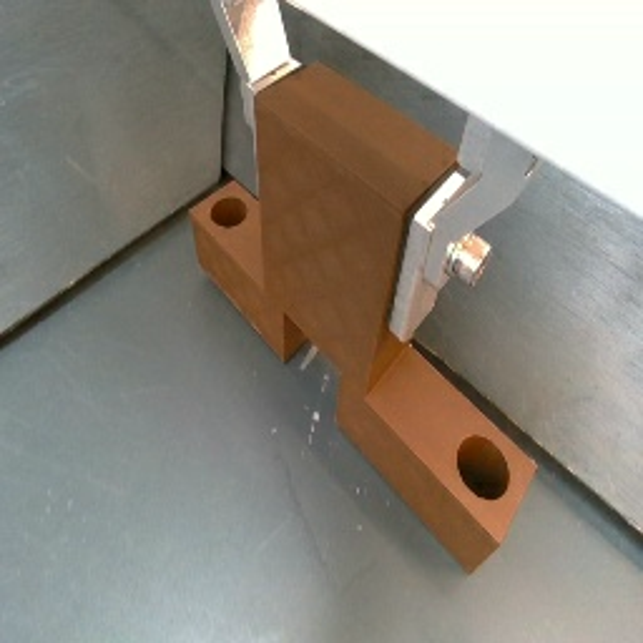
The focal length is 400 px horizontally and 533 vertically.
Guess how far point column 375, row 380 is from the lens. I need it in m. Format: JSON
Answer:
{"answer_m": 0.169}
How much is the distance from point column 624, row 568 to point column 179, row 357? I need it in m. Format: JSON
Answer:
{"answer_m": 0.209}
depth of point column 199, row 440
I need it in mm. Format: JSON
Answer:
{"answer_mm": 181}
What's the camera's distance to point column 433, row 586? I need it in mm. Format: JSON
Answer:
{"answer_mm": 153}
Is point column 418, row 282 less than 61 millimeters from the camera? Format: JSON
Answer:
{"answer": false}
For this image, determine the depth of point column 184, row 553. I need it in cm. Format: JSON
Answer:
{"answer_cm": 15.7}
